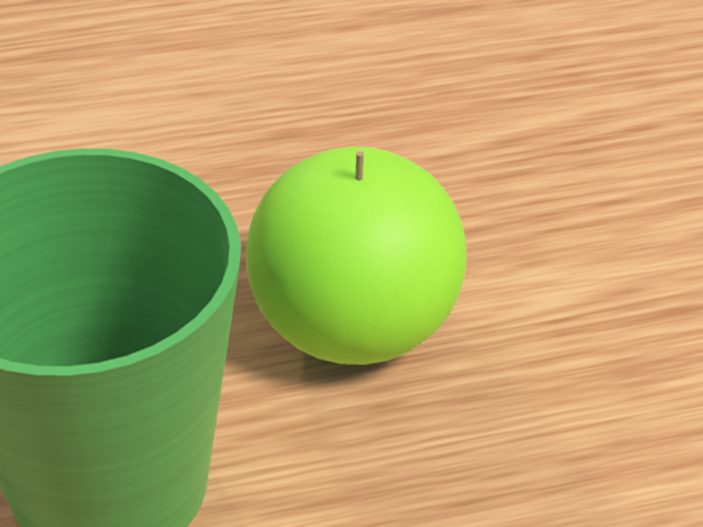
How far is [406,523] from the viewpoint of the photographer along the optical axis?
451 millimetres

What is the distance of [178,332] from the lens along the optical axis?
1.217 feet

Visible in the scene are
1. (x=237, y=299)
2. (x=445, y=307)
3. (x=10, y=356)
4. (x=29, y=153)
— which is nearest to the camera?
(x=10, y=356)

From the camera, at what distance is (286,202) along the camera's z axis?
46.5 cm

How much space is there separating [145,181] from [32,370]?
0.269 feet

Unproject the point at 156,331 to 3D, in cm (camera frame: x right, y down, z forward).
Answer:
(-6.0, 2.1, 45.4)

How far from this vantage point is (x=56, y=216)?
0.43 m

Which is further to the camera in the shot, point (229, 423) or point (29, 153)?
point (29, 153)

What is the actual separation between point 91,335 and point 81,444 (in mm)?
79

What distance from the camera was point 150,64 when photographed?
619mm

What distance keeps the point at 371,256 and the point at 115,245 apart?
78mm

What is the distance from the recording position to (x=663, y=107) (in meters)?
0.61

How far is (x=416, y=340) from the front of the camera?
0.47 m

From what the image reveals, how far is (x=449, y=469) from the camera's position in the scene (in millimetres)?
467

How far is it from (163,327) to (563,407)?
0.447 ft

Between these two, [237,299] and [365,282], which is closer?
[365,282]

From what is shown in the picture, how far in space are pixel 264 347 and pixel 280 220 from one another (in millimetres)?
59

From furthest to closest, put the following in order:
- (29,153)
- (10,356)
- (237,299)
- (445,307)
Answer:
(29,153) → (237,299) → (445,307) → (10,356)

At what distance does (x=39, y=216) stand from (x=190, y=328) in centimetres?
8.1

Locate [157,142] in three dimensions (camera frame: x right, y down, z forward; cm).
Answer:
(-7.7, -4.8, 58.1)

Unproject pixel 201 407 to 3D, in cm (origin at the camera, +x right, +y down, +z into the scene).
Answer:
(-4.1, 4.0, 40.5)

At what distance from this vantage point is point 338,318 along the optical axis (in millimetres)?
458
